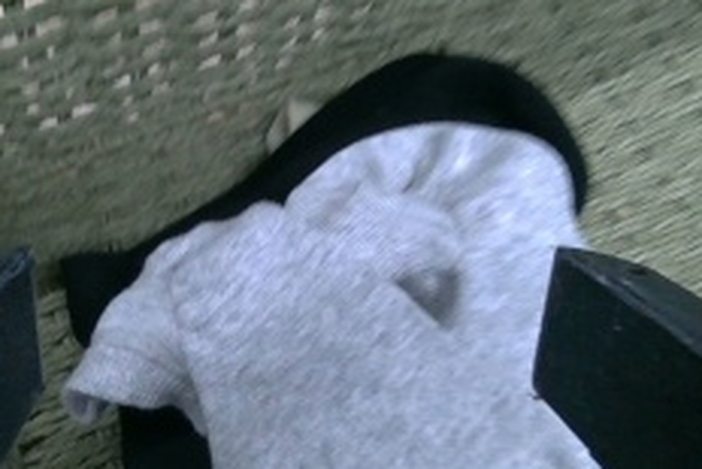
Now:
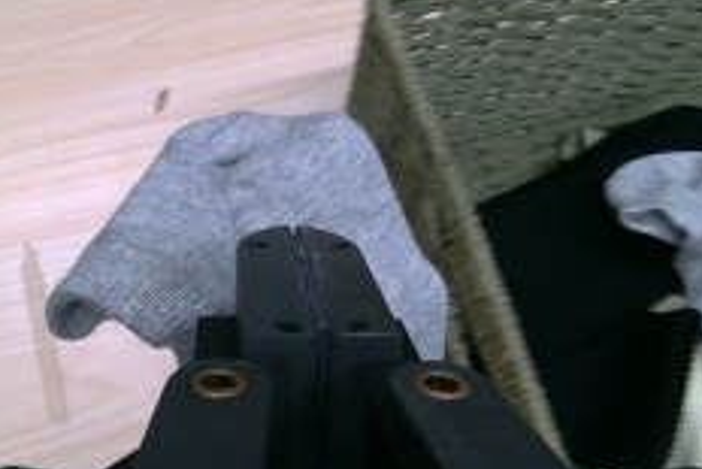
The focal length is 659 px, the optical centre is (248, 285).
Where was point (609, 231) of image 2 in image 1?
hidden
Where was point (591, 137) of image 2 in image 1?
[297, 116]
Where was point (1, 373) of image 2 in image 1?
out of view
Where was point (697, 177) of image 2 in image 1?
[435, 166]
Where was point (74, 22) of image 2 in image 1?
out of view
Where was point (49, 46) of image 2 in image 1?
out of view
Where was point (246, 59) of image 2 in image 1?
out of view
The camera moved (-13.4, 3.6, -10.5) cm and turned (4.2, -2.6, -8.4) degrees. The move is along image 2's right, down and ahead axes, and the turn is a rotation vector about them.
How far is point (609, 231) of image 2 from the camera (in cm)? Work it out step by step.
Match in image 1: hidden, so can't triangulate
Depth ≈ 29.1 cm
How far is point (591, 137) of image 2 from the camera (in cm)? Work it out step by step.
Match in image 1: (297, 116)
Lens distortion: small
With the camera's turn undone = (297, 116) rotated by (-4.2, 2.6, 8.4) degrees = (347, 177)
Shift in x = 347 - 591 = -244 px
Pixels from centre = 347 - 248 = 99 px
Depth = (focal length · move right - pixels from centre · move ahead) / shift = (659 · (-13.4) - 99 · (-10.5)) / (-244) = (-8830.6 - (-1039.5)) / (-244) = -7791.1 / (-244) = 31.9 cm
